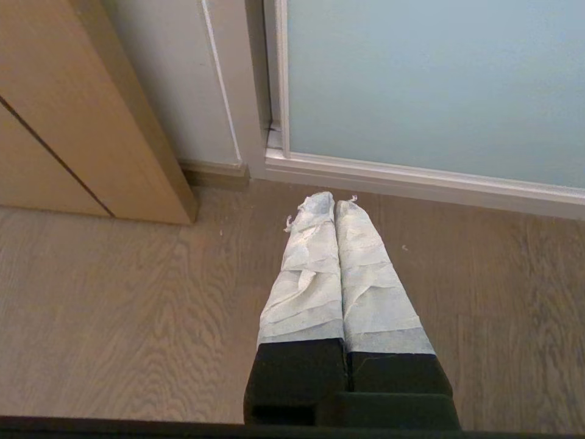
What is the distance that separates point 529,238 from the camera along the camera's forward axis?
791 millimetres

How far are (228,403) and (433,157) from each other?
0.57 meters

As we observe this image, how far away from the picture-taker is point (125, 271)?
0.75 meters

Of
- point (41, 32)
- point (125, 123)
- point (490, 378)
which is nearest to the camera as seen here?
point (41, 32)

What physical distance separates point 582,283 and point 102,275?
923 mm

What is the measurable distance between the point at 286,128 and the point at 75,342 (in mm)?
538

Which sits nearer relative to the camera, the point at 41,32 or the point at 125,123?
the point at 41,32

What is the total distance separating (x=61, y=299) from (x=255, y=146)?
46.1cm

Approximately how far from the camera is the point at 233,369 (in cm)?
68.3

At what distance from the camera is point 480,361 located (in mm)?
691

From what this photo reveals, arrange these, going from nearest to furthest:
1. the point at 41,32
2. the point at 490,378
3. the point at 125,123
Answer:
the point at 41,32
the point at 125,123
the point at 490,378

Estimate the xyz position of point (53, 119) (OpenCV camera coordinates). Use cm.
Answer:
(-30.2, -12.6, 49.7)

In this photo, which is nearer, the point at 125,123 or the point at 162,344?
the point at 125,123

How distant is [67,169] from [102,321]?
282 mm

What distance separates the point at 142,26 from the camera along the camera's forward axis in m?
0.49

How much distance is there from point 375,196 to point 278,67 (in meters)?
0.34

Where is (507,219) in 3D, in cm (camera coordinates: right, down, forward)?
(44.3, 0.0, 80.9)

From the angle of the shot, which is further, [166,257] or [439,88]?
[166,257]

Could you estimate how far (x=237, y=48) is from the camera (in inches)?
20.68

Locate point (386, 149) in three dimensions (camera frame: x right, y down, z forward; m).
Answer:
(0.174, -0.129, 0.732)

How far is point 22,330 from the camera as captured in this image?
0.71 metres

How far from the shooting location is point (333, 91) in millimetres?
605

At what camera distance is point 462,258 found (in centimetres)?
77.3
